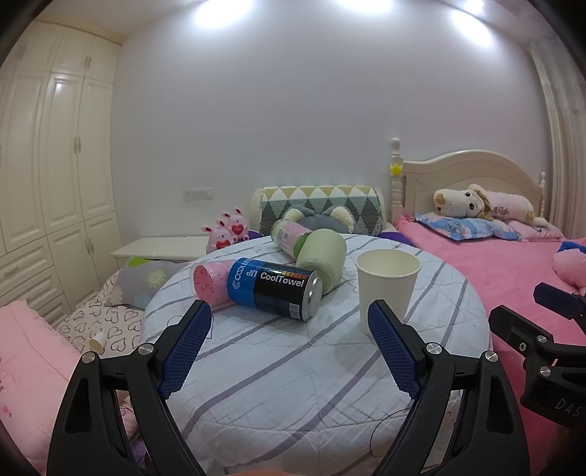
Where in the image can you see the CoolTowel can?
(275,293)

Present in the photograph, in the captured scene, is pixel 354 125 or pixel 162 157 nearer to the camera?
pixel 354 125

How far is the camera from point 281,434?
12.4 centimetres

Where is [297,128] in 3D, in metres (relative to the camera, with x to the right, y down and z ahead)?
(0.059, -0.671, 1.229)

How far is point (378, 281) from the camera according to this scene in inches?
7.64

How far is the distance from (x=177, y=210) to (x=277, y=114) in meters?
0.974

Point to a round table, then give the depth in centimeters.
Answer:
[293, 366], 19.2 centimeters

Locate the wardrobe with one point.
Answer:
(55, 165)

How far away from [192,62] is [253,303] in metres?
1.740

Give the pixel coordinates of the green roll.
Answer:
(322, 256)

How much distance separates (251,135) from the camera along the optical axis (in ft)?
4.199

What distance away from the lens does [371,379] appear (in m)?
0.166

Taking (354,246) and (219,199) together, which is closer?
(354,246)

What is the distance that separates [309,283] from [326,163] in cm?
116.3

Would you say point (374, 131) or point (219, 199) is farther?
point (219, 199)

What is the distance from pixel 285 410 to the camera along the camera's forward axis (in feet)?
0.471

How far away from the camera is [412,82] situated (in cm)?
100.9

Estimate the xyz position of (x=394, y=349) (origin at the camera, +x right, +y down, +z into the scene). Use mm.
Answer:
(44, 45, 79)

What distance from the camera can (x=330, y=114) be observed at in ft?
3.852

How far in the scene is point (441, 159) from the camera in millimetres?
1117

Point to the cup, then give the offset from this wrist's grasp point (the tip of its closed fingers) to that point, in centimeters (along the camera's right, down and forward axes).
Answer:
(386, 289), offset (9.3, 1.1, 6.3)

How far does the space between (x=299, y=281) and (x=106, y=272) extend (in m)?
2.040
